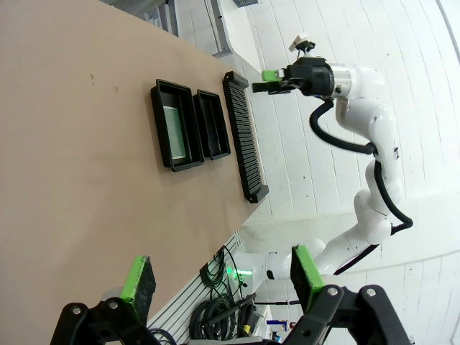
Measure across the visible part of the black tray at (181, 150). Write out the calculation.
Real size ≈ 18.9 cm
Edge pixels: (168, 82), (185, 169)
Size in the image = √((185 − 168)² + (169 − 82)²) = 89 px
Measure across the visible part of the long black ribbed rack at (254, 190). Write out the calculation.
Real size ≈ 46.4 cm
Edge pixels: (233, 72), (258, 201)
Size in the image = √((258 − 233)² + (201 − 72)²) = 131 px
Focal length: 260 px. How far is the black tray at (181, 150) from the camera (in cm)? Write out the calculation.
Depth = focal length × real size / size in the image = 260 × 18.9 / 89 = 55.2 cm
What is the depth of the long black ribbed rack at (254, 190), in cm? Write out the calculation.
Depth = focal length × real size / size in the image = 260 × 46.4 / 131 = 92.1 cm
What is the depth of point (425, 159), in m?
1.60
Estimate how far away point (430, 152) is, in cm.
158.3
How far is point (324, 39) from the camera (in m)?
1.73
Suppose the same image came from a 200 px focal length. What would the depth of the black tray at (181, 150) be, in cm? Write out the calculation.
Depth = focal length × real size / size in the image = 200 × 18.9 / 89 = 42.5 cm
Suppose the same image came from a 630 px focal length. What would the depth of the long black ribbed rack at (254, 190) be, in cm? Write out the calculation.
Depth = focal length × real size / size in the image = 630 × 46.4 / 131 = 223.1 cm
